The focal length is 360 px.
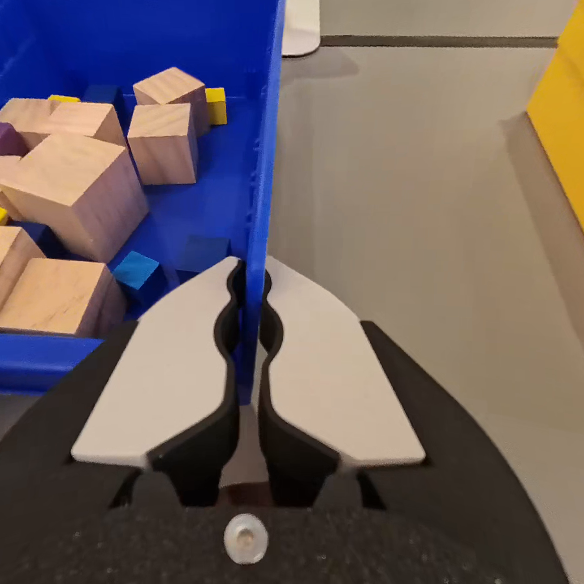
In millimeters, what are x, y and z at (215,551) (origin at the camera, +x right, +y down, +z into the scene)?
(-11, 35, 47)

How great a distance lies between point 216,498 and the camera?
0.156m

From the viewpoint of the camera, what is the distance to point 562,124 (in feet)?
0.929

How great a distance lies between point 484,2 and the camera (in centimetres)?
45.4

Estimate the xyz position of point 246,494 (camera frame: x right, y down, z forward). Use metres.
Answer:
(-0.022, 0.090, 0.160)

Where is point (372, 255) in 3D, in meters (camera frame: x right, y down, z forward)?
(0.049, -0.024, 0.239)

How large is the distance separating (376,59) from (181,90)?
0.223m

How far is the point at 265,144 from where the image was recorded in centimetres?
14.1

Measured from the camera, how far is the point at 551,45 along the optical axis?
40.3cm

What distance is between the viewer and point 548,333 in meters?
0.218

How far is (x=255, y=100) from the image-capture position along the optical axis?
0.314 meters

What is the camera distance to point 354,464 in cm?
6.5

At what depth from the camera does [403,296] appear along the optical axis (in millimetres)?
223
